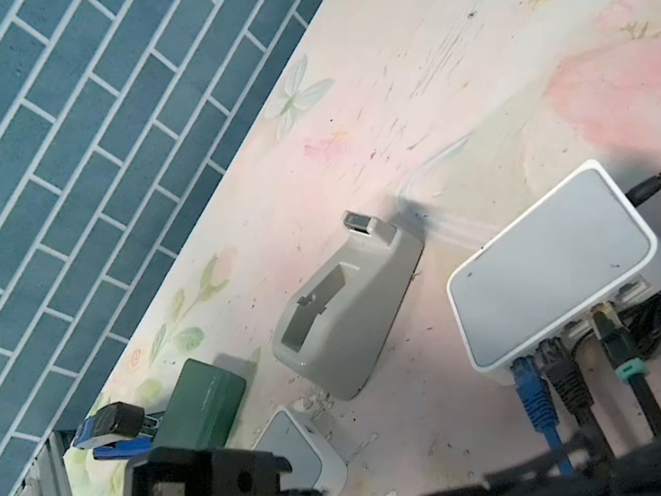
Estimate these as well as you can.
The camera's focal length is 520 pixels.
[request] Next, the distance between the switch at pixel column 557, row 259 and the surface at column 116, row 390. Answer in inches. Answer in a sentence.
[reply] A string stretched from the switch at pixel column 557, row 259 to the surface at column 116, row 390 would measure 20.6 in.
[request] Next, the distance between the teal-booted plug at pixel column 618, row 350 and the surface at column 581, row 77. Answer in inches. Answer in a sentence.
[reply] A string stretched from the teal-booted plug at pixel column 618, row 350 to the surface at column 581, row 77 would measure 7.6 in.
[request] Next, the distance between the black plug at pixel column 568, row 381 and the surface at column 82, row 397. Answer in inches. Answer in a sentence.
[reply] A string stretched from the black plug at pixel column 568, row 381 to the surface at column 82, row 397 would measure 25.4 in.
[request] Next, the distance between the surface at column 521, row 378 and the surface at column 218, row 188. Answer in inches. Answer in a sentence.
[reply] A string stretched from the surface at column 521, row 378 to the surface at column 218, row 188 would measure 18.8 in.
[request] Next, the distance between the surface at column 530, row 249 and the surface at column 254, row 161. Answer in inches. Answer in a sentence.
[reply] A string stretched from the surface at column 530, row 249 to the surface at column 254, row 161 would measure 15.7 in.
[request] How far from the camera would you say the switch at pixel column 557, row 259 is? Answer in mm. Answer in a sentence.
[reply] Relative to the camera, the switch at pixel column 557, row 259 sits at a depth of 263 mm.
